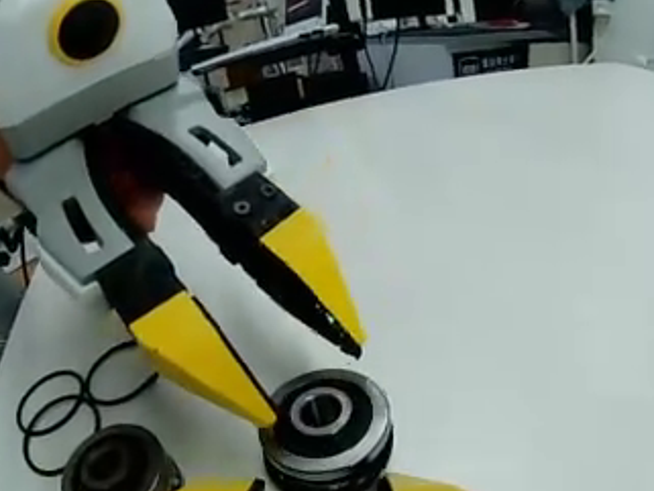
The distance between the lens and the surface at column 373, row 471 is 0.114 metres.
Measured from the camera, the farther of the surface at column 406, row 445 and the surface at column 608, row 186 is the surface at column 608, row 186.
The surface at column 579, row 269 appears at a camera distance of 0.192 metres.
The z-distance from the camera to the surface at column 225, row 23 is 3.537 metres.
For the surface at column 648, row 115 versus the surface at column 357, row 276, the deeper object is the surface at column 648, row 115.
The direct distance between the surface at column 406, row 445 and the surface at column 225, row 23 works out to 4.129 metres.
